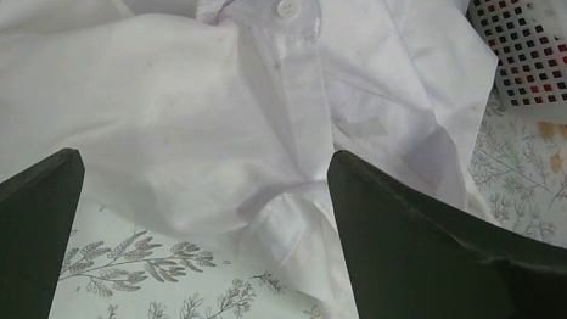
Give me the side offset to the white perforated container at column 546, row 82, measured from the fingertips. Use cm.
29.6 centimetres right.
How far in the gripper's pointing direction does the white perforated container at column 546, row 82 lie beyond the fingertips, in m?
0.196 metres.
